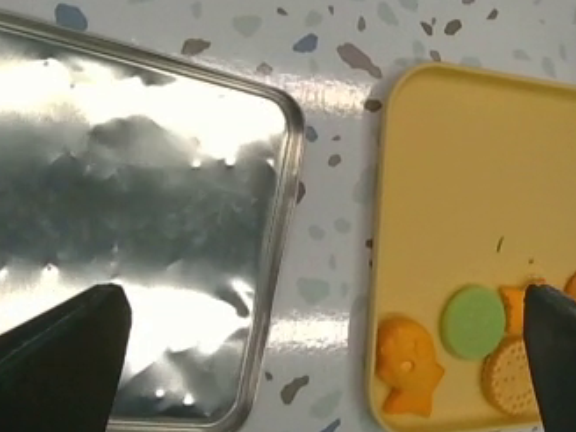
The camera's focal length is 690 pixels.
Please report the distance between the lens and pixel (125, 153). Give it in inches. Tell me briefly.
I'd estimate 13.5 inches.
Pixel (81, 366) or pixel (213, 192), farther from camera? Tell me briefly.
My answer is pixel (213, 192).
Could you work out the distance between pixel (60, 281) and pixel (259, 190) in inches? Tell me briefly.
That's roughly 4.2 inches.
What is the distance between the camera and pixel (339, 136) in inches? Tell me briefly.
I'd estimate 15.1 inches.
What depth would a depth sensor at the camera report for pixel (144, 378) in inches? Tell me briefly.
13.9 inches, roughly.
